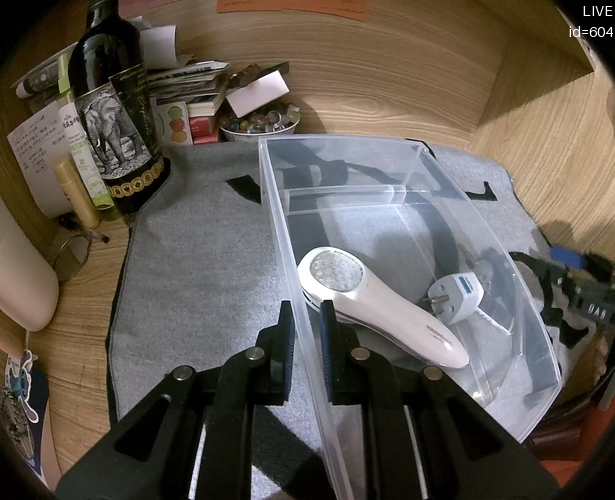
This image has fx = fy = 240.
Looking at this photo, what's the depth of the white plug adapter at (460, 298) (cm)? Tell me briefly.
Roughly 14.7 centimeters.

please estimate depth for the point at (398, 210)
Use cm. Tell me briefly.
25.1 centimeters or so.

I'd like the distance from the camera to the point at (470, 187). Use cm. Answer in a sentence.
That's 31.4 centimeters.

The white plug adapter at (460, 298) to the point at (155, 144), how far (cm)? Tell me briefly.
Just about 29.1 centimeters.

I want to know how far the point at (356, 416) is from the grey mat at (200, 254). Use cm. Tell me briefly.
17.9 centimeters or so.

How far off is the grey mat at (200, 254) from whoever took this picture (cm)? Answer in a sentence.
The grey mat at (200, 254) sits about 19.2 centimeters away.

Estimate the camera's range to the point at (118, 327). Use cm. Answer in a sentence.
The depth is 14.1 centimeters.

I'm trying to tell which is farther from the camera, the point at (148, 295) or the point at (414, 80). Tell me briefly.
Farther: the point at (414, 80)

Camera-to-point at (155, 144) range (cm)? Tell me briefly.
Approximately 17.3 centimeters.

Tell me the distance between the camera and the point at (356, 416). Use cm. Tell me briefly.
Roughly 12.7 centimeters.

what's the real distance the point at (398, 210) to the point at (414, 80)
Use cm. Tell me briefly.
Straight line: 27.0 centimeters.

